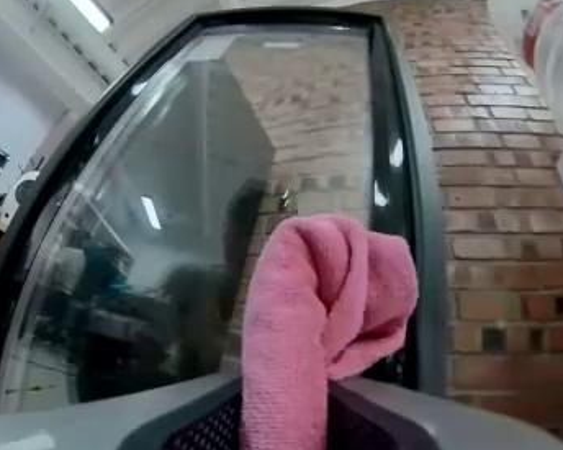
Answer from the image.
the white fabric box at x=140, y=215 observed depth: not visible
